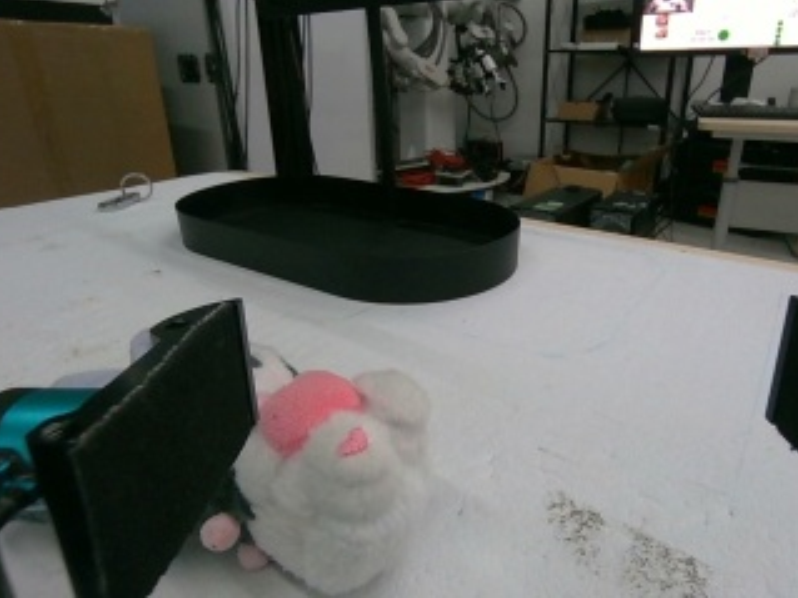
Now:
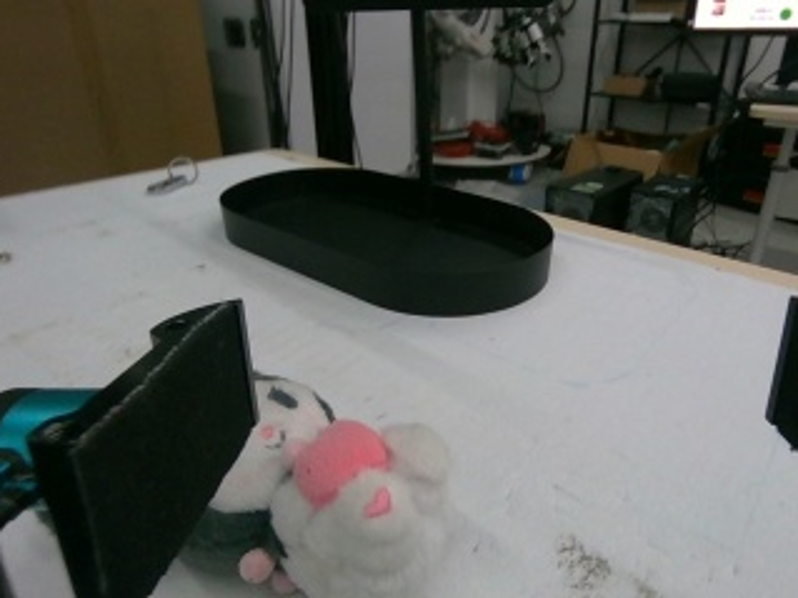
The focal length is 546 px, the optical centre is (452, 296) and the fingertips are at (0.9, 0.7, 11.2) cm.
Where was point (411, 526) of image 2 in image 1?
[390, 466]
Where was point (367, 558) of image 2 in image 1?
[343, 502]
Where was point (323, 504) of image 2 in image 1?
[293, 451]
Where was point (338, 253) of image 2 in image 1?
[302, 245]
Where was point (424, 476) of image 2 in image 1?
[401, 420]
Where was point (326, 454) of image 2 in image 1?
[293, 399]
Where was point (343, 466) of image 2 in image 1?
[313, 410]
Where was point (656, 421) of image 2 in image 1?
[637, 384]
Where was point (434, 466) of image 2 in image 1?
[412, 409]
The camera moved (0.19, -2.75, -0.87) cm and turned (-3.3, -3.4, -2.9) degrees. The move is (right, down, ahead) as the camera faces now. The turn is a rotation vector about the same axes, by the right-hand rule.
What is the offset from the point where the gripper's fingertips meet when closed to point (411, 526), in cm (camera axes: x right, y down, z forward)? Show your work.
Match in image 1: (390, 466)
Lens distortion: small
Without the rotation = (390, 466) rotated by (3.3, 3.4, 2.9) degrees = (416, 429)
Disparity in y = 429 - 526 = -97 px
Pixels from centre = 429 - 296 = 133 px
Depth = (focal length * move down - pixels from centre * move ahead) / disparity = (546 * (-2.75) - 133 * (-0.87)) / (-97) = (-1501.5 - (-115.71)) / (-97) = -1385.79 / (-97) = 14.3 cm
Right of the camera = (x - centre x) * depth / focal length = (411 - 452) * 14.3 / 546 = -1.1 cm
Down from the camera = (y - centre y) * depth / focal length = (526 - 296) * 14.3 / 546 = 6.0 cm
Offset = (right, down, depth) - fingertips = (-1.1, 6.0, 14.3) - (0.9, 0.7, 11.2) = (-2.0, 5.3, 3.1) cm
Between the fingers? no
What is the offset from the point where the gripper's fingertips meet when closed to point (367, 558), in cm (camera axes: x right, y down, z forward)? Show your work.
Match in image 1: (343, 502)
Lens distortion: small
Without the rotation = (343, 502) rotated by (3.3, 3.4, 2.9) degrees = (369, 460)
Disparity in y = 460 - 558 = -98 px
Pixels from centre = 460 - 296 = 164 px
Depth = (focal length * move down - pixels from centre * move ahead) / disparity = (546 * (-2.75) - 164 * (-0.87)) / (-98) = (-1501.5 - (-142.68)) / (-98) = -1358.82 / (-98) = 13.9 cm
Right of the camera = (x - centre x) * depth / focal length = (367 - 452) * 13.9 / 546 = -2.2 cm
Down from the camera = (y - centre y) * depth / focal length = (558 - 296) * 13.9 / 546 = 6.7 cm
Offset = (right, down, depth) - fingertips = (-2.2, 6.7, 13.9) - (0.9, 0.7, 11.2) = (-3.1, 6.0, 2.7) cm
Between the fingers? no
